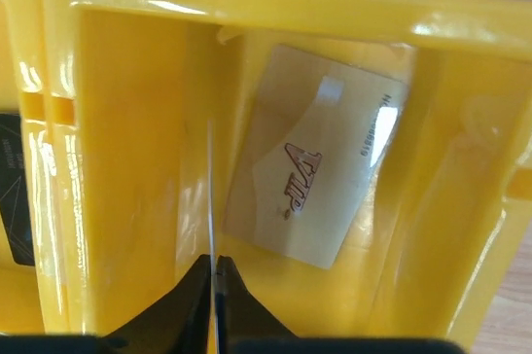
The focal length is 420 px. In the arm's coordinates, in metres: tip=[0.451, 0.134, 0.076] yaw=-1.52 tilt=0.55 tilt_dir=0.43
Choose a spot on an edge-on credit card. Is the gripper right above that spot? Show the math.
Edge-on credit card: pixel (211, 195)
Spot straight below the gripper: (243, 217)
Offset right in the image: about -0.015 m
Offset up in the image: about 0.010 m
Image right, in the arm's axes = (cos(yaw), sin(yaw)) = (cos(-1.52), sin(-1.52)) = (0.051, -0.999)
Image up, in the arm's axes = (-sin(yaw), cos(yaw)) = (0.999, 0.051)
Move = offset right * image right + offset up * image up = -0.015 * (0.051, -0.999) + 0.010 * (0.999, 0.051) = (0.009, 0.015) m
Goal = tip + move = (0.451, 0.134) + (0.009, 0.015) = (0.460, 0.149) m
Length of the move = sqrt(0.009^2 + 0.015^2) = 0.017 m
Lined up (within 0.02 m)? 0.017 < 0.02, so yes
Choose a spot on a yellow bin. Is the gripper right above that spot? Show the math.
Yellow bin: pixel (446, 24)
Spot straight below the gripper: (243, 217)
Offset right in the image: about 0.057 m
Offset up in the image: about 0.076 m
Image right, in the arm's axes = (cos(yaw), sin(yaw)) = (cos(-1.52), sin(-1.52)) = (0.051, -0.999)
Image up, in the arm's axes = (-sin(yaw), cos(yaw)) = (0.999, 0.051)
Move = offset right * image right + offset up * image up = 0.057 * (0.051, -0.999) + 0.076 * (0.999, 0.051) = (0.079, -0.053) m
Goal = tip + move = (0.451, 0.134) + (0.079, -0.053) = (0.530, 0.081) m
Length of the move = sqrt(0.079^2 + (-0.053)^2) = 0.095 m
Lined up (within 0.02 m)? 0.095 >= 0.02, so no
